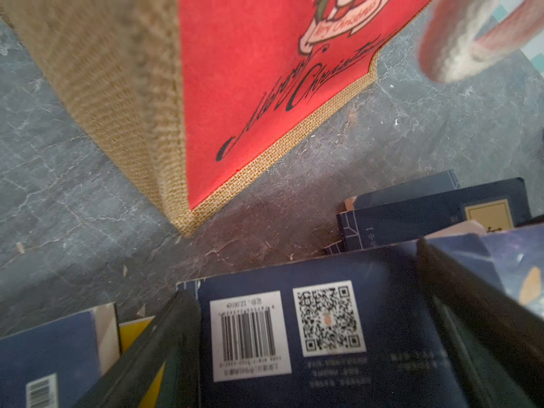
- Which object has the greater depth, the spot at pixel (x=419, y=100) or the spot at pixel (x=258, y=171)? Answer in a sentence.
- Of the spot at pixel (x=419, y=100) and the spot at pixel (x=258, y=171), the one sitting further away is the spot at pixel (x=419, y=100).
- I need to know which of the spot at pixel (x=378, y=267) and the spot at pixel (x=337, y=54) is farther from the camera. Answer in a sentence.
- Seen from the camera, of the spot at pixel (x=378, y=267) and the spot at pixel (x=337, y=54) the further one is the spot at pixel (x=337, y=54).
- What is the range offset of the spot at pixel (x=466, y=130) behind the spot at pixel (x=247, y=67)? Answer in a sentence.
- Relative to the camera, the spot at pixel (x=466, y=130) is deeper than the spot at pixel (x=247, y=67) by 8.5 inches.
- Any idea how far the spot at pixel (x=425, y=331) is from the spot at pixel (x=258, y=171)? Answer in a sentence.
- From the spot at pixel (x=425, y=331) to the spot at pixel (x=258, y=171) it is 5.3 inches.
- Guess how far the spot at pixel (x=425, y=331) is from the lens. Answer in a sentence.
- The spot at pixel (x=425, y=331) lies at roughly 3.7 inches from the camera.
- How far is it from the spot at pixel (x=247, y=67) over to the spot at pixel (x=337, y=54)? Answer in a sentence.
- Going straight from the spot at pixel (x=247, y=67) to the spot at pixel (x=337, y=54) covers 3.3 inches.
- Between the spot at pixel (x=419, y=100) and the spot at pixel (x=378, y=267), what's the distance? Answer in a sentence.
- The spot at pixel (x=419, y=100) and the spot at pixel (x=378, y=267) sit about 10.0 inches from each other.
